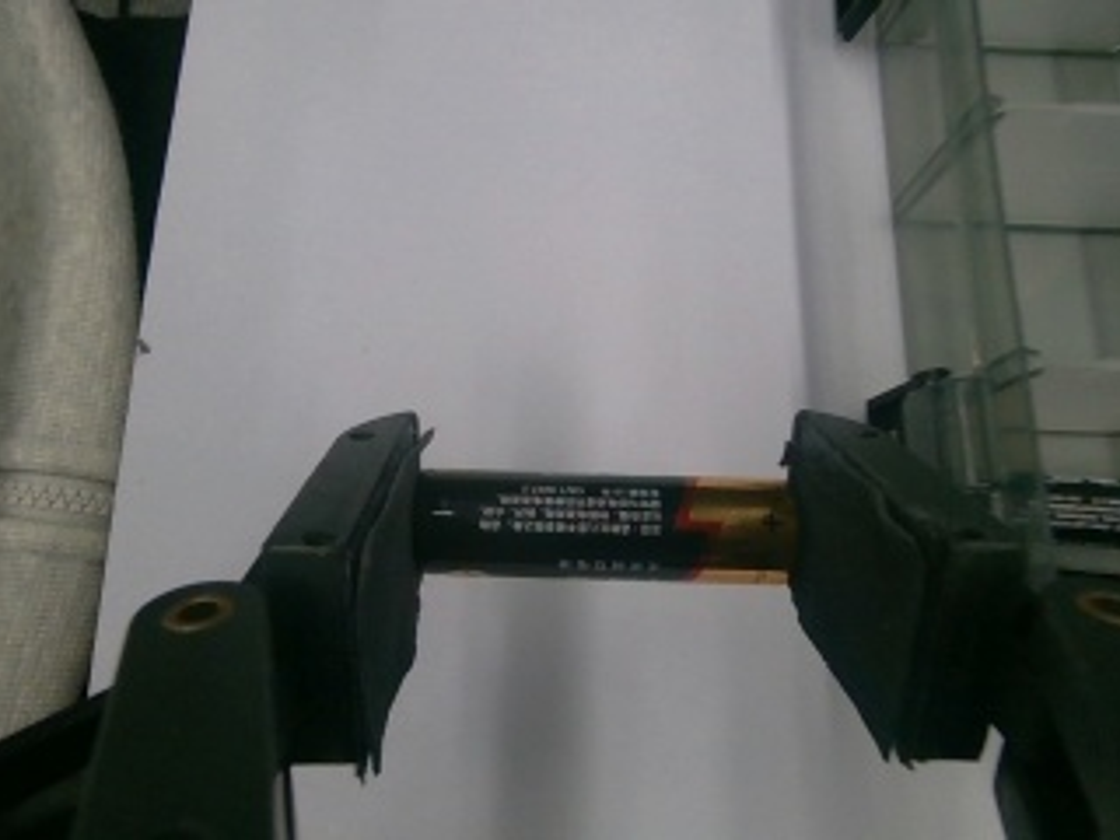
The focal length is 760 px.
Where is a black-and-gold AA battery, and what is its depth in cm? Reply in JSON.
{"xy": [505, 523], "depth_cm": 8.4}
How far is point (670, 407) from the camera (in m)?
0.164
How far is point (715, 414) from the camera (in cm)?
16.4
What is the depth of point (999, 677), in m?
0.064
